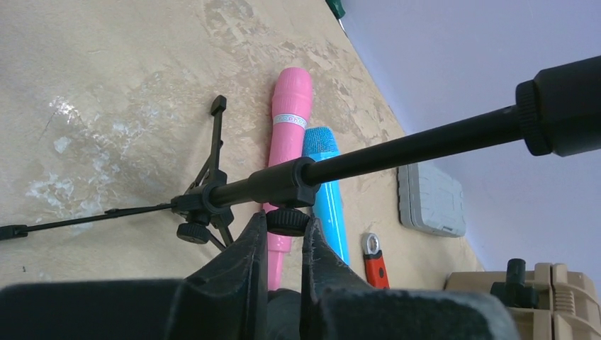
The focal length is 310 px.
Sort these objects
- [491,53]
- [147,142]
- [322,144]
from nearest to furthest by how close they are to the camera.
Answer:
[147,142] < [322,144] < [491,53]

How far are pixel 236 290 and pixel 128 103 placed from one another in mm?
232

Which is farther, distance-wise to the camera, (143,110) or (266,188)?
(143,110)

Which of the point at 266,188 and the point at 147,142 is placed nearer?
the point at 266,188

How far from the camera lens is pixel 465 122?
9.3cm

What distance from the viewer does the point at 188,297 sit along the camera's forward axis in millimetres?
40

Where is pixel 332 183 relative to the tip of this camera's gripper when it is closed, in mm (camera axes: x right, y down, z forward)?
(38, -12, 199)

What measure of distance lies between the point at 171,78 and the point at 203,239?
15.3 centimetres

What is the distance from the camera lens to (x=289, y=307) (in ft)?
0.98

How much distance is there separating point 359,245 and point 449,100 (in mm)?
320

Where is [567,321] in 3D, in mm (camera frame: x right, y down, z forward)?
(355, 201, 409)

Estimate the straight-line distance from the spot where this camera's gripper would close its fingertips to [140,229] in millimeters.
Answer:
144

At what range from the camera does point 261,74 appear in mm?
348

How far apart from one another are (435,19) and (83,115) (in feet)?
1.57

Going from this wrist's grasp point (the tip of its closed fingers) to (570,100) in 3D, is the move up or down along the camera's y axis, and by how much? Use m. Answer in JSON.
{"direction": "up", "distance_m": 0.042}

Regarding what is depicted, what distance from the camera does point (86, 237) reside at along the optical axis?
0.672 ft

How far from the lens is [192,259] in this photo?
254 millimetres

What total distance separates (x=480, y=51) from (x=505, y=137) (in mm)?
475

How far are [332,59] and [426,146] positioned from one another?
396 mm

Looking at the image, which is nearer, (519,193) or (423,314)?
(423,314)

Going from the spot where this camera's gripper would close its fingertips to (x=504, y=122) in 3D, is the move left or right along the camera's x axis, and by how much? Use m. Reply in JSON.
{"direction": "right", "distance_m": 0.064}

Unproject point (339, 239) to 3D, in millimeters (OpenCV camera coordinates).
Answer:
(38, 75, 344)

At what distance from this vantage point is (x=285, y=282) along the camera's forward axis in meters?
0.32

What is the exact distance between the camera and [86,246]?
0.669ft

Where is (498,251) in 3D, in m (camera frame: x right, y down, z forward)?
(0.488, 0.198, 0.761)

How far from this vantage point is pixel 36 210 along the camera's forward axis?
0.19m

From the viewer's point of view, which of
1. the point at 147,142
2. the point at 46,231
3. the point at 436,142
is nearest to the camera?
the point at 436,142
